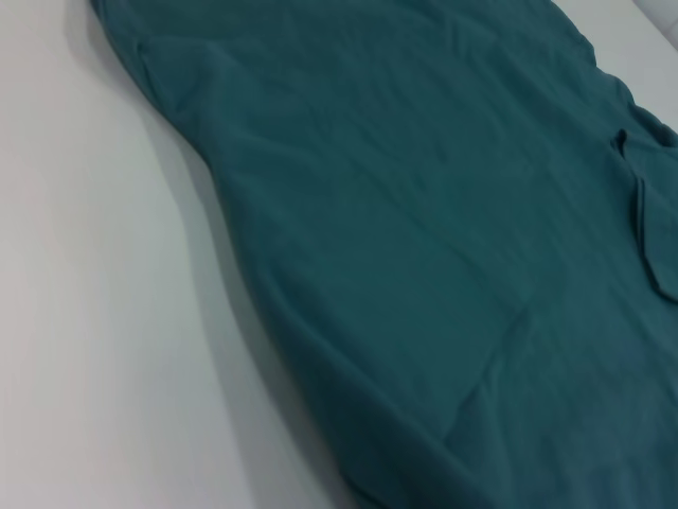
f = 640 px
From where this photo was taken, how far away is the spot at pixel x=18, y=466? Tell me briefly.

The spot at pixel x=18, y=466 lies at roughly 17.5 cm from the camera.

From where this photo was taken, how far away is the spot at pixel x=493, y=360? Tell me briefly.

The spot at pixel x=493, y=360 lies at roughly 28.5 cm from the camera.

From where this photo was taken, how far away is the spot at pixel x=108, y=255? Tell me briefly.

The spot at pixel x=108, y=255 lies at roughly 22.0 cm from the camera.

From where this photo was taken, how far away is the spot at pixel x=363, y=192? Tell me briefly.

The spot at pixel x=363, y=192 lies at roughly 30.4 cm from the camera.

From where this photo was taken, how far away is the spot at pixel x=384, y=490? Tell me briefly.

The spot at pixel x=384, y=490 lies at roughly 22.1 cm from the camera.

